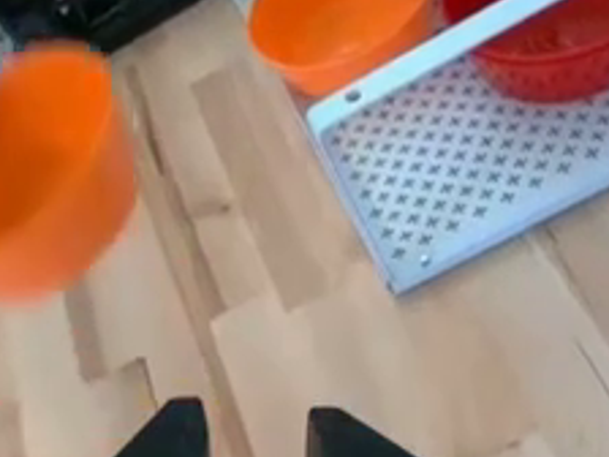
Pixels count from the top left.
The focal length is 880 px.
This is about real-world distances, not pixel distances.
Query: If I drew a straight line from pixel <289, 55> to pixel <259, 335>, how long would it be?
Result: About 19.5cm.
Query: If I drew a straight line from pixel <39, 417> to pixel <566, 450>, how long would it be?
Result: About 29.6cm.
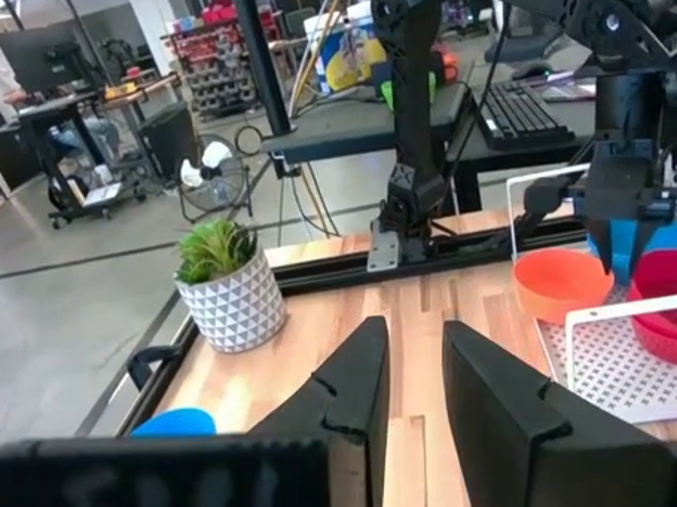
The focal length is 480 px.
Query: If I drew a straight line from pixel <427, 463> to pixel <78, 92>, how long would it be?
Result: About 471.1cm.
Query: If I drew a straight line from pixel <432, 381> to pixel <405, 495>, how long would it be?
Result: About 14.6cm.
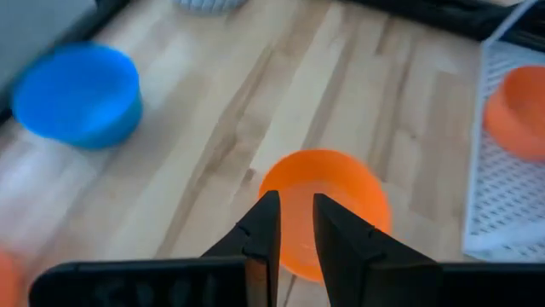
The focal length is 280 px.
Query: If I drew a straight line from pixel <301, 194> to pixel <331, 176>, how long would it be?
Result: About 3.6cm.
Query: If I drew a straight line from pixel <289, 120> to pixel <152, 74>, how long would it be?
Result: About 18.7cm.
